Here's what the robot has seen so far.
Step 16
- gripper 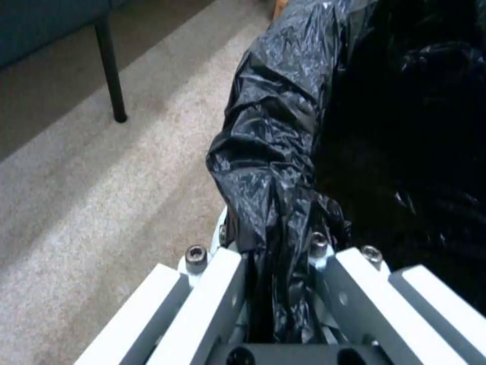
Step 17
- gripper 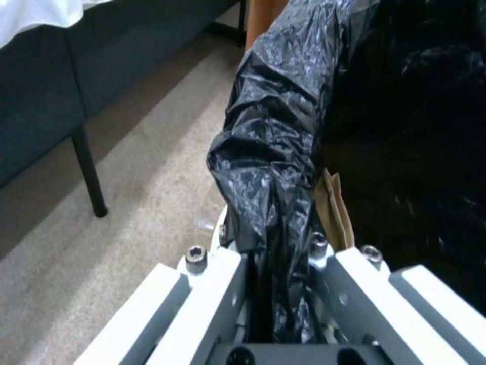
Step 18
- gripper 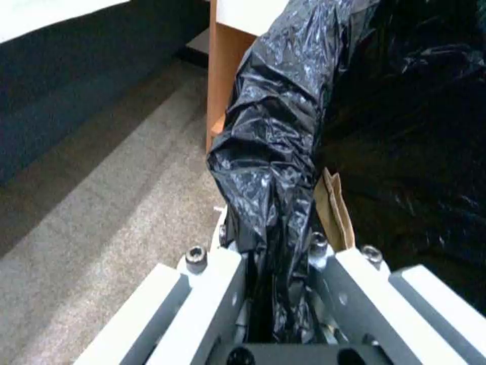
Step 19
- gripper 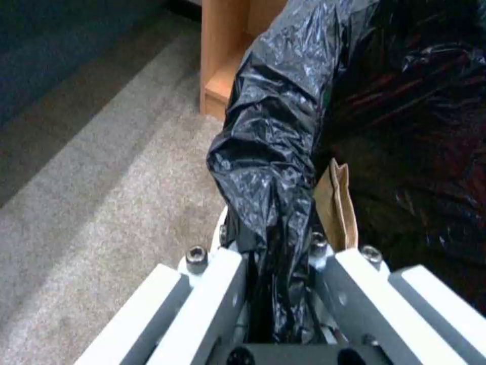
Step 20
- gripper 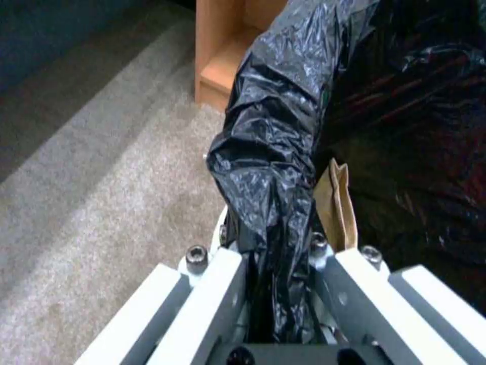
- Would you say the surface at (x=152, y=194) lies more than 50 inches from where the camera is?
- no
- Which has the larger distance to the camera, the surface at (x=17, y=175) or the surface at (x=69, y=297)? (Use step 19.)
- the surface at (x=17, y=175)
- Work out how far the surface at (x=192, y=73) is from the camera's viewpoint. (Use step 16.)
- 27.3 inches
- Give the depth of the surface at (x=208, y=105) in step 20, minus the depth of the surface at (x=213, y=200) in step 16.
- 6.8 inches
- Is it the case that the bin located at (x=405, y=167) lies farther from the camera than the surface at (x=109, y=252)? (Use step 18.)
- no
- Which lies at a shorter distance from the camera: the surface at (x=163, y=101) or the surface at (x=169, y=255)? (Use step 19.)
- the surface at (x=169, y=255)
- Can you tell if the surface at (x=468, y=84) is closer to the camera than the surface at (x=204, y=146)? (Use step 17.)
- yes
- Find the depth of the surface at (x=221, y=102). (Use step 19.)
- 25.3 inches
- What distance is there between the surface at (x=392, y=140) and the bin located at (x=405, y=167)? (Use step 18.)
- 0.9 inches
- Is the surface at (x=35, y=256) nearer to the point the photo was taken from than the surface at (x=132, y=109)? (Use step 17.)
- yes
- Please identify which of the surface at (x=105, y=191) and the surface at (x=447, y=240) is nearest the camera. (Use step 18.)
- the surface at (x=447, y=240)
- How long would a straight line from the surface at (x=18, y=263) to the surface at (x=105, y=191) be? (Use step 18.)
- 7.3 inches
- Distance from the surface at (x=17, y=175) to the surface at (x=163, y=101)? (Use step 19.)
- 13.5 inches
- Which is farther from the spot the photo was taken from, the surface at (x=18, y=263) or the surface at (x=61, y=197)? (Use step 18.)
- the surface at (x=61, y=197)
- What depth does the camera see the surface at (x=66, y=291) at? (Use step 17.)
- 17.6 inches
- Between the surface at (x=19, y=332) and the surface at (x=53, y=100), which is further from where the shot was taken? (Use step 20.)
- the surface at (x=53, y=100)
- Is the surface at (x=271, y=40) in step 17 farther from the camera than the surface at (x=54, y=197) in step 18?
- no
